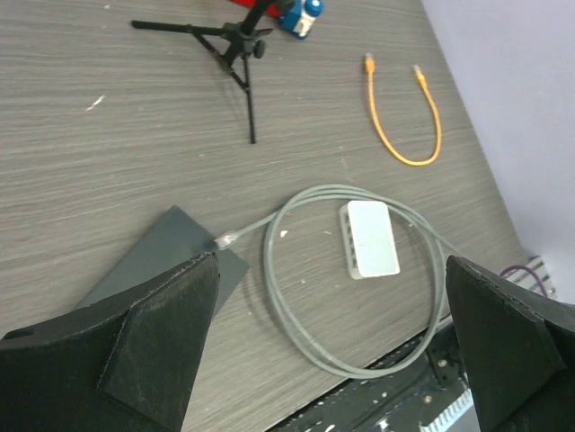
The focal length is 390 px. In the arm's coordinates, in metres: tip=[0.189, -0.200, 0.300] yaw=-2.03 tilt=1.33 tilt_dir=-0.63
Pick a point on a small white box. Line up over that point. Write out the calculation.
Small white box: at (365, 218)
Where the gripper would land: (161, 335)
Offset right in the image ≈ 0.229 m
Offset up in the image ≈ 0.164 m
Image right, in the arm's axes = (cos(yaw), sin(yaw)) = (cos(-2.03), sin(-2.03)) = (-0.443, -0.896)
Image up, in the arm's axes = (-sin(yaw), cos(yaw)) = (0.896, -0.443)
Move = offset right × image right + offset up × image up = 0.229 × (-0.443, -0.896) + 0.164 × (0.896, -0.443) = (0.045, -0.278) m
New position = tip + move = (0.189, -0.200) + (0.045, -0.278) = (0.234, -0.478) m
Distance to move = √(0.045² + (-0.278)²) = 0.282 m
Lined up before the move (within 0.02 m)? 0.282 ≥ 0.02, so no
